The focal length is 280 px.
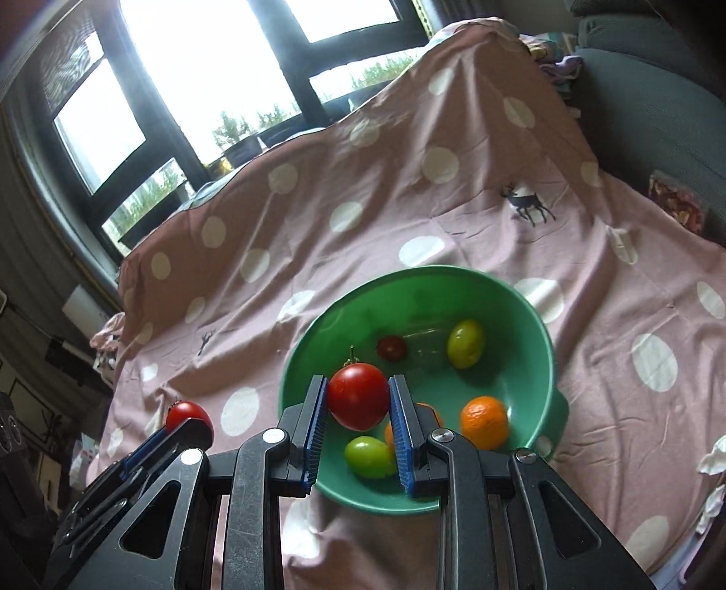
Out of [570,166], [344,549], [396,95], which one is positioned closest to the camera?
[344,549]

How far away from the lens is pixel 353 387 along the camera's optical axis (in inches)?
4.30

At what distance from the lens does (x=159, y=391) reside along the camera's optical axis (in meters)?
0.36

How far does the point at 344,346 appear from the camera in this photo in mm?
279

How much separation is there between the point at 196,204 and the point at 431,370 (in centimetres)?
62.6

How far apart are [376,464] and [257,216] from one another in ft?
1.72

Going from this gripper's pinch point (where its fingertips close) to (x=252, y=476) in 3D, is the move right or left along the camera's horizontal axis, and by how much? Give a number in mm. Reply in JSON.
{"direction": "left", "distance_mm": 30}

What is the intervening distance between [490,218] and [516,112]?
219mm

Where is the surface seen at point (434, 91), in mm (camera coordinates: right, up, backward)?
(144, 434, -414)

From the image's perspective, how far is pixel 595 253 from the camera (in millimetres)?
264

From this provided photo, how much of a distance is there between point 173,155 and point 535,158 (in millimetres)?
1291

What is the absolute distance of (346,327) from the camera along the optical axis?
275 mm

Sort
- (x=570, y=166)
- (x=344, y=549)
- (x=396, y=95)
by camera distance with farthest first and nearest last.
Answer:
(x=396, y=95) → (x=570, y=166) → (x=344, y=549)

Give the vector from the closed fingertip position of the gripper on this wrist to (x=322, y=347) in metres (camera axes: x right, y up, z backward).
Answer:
(-0.038, 0.003, -0.132)

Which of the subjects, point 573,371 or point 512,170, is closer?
point 573,371

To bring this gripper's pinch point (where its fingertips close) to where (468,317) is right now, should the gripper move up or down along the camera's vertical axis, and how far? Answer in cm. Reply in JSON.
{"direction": "up", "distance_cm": 3.1}

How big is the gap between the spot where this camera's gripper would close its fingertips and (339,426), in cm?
13.8

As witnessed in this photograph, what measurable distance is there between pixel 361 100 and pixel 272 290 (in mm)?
1111

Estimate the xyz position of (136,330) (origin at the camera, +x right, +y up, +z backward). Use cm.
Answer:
(-61.6, -5.0, -58.1)

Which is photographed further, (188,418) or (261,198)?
(261,198)

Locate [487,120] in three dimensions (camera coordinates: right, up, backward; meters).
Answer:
(0.218, 0.333, -0.369)

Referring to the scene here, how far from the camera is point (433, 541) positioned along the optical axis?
0.15m

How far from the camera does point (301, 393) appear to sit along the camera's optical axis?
0.759ft

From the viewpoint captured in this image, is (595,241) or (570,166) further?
(570,166)

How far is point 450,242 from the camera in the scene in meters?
0.38

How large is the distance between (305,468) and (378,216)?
1.528 feet

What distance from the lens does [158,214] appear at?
1.06 metres
